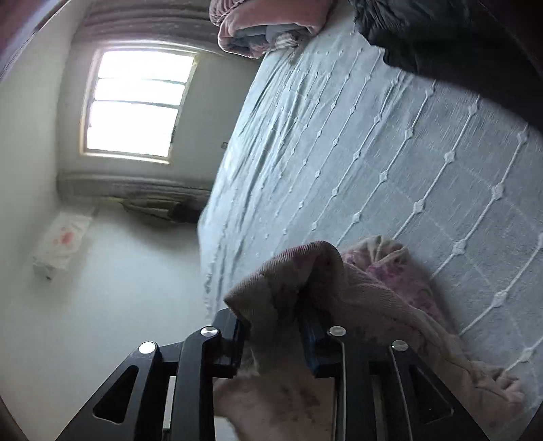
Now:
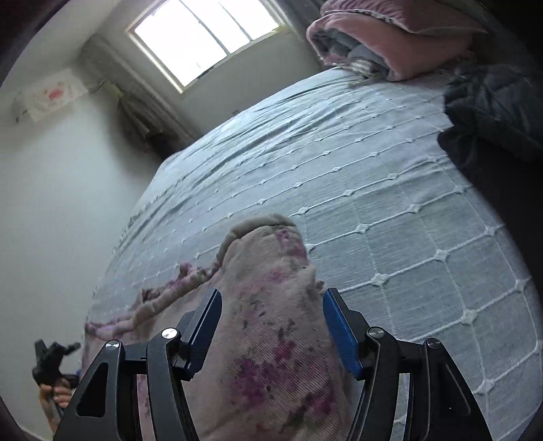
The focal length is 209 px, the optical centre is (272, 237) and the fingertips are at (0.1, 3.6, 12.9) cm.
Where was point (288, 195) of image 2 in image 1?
[317, 187]
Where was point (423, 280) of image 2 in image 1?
[449, 185]
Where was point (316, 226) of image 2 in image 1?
[351, 197]
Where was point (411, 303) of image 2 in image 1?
[450, 209]
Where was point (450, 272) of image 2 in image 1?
[464, 166]
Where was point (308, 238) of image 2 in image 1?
[352, 210]
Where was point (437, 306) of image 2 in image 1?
[470, 199]
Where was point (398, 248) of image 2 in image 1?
[417, 174]
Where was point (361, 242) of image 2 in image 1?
[389, 187]
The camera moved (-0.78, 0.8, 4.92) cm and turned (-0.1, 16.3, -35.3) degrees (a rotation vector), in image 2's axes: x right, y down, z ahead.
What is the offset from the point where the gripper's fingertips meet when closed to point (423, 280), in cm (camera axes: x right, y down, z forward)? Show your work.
Same point in image 1: (449, 185)
Lens distortion: too large to triangulate
Depth: about 15.9 cm
Right of the camera: about 14.5 cm
Down from the camera: about 4.1 cm
Offset = (right, down, depth) - fingertips = (14.5, 4.1, 15.9) - (0.1, 3.6, 12.9) = (14.4, 0.5, 3.0) cm
Between the fingers? no
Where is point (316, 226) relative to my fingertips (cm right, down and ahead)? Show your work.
Same point in image 1: (351, 197)
Lens distortion: too large to triangulate
Depth: about 27.5 cm
Right of the camera = (x - centre x) * depth / focal length = (316 - 272) * 27.5 / 209 = 5.8 cm
Down from the camera = (y - centre y) * depth / focal length = (226 - 237) * 27.5 / 209 = -1.4 cm
Offset = (right, down, depth) - fingertips = (5.8, -1.4, 27.5) - (0.1, 3.6, 12.9) = (5.7, -5.0, 14.6) cm
Between the fingers? no
